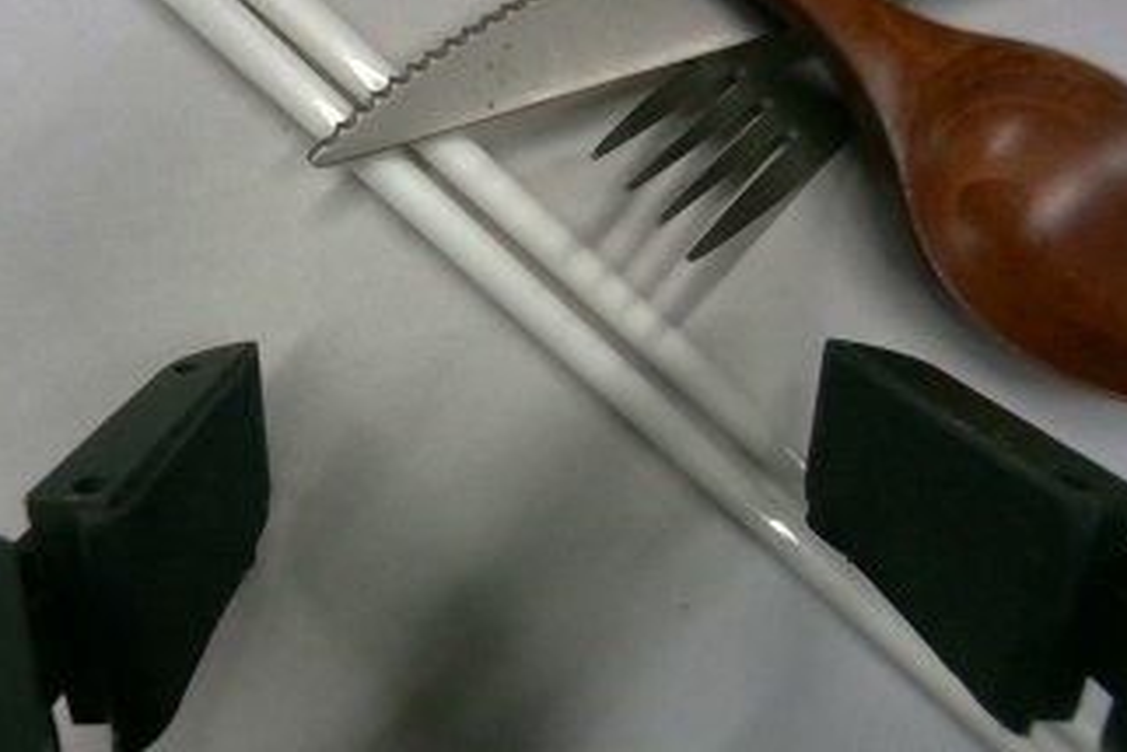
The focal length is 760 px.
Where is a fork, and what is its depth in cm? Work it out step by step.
Pixel: (754, 106)
Edge pixels: (676, 70), (782, 197)
Size in the image = sqrt((782 - 676)**2 + (197 - 70)**2) = 165 px
True size ~ 2.4 cm
Distance = focal length * true size / size in the image = 760 * 2.4 / 165 = 11.1 cm
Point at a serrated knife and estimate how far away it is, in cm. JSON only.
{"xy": [635, 12], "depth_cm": 10.3}
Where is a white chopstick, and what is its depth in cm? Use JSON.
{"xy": [579, 341], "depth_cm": 11.1}
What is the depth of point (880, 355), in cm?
8.4
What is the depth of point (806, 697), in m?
0.110
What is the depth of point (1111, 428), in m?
0.115
